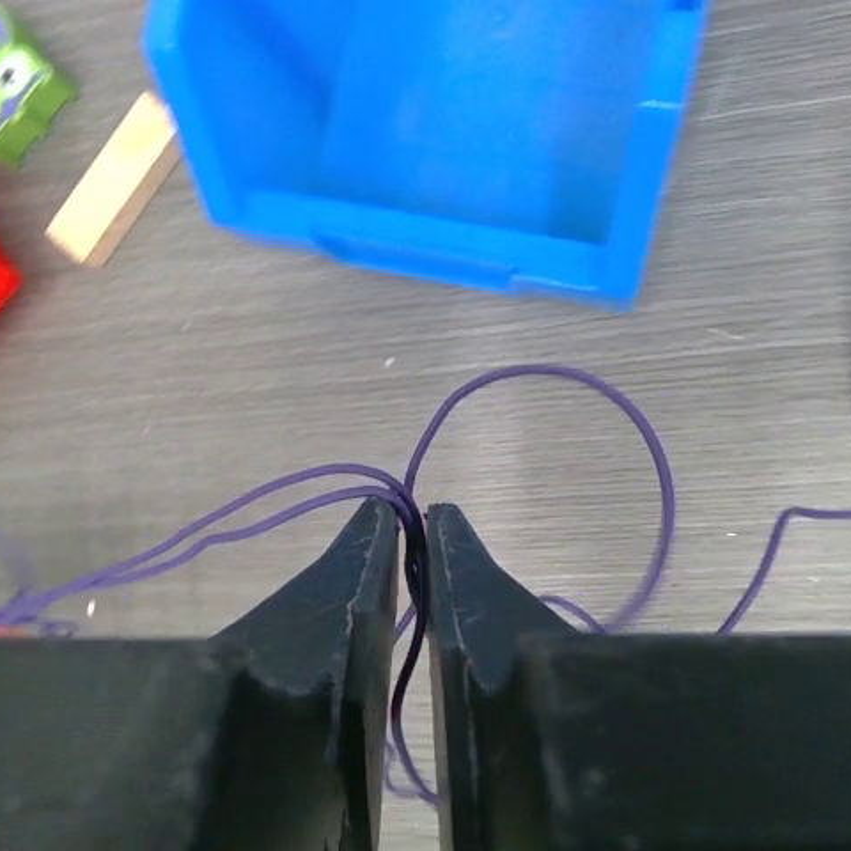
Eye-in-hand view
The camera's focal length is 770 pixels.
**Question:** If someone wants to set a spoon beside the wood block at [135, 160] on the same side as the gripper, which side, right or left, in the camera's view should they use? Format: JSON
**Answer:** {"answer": "right"}

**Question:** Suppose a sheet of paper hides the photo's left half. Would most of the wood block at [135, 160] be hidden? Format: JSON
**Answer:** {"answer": "yes"}

